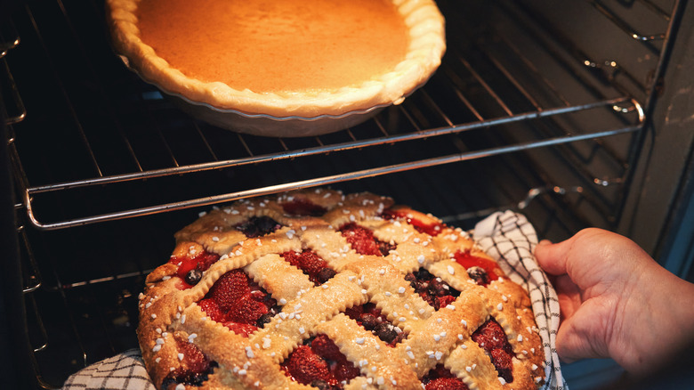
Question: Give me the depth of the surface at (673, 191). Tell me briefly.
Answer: 66.9 cm from the camera.

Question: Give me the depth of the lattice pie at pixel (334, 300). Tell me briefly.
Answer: 59.0 cm from the camera.

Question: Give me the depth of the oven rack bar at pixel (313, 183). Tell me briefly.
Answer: 61.5 cm from the camera.

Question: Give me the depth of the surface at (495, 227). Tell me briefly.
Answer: 71.4 cm from the camera.

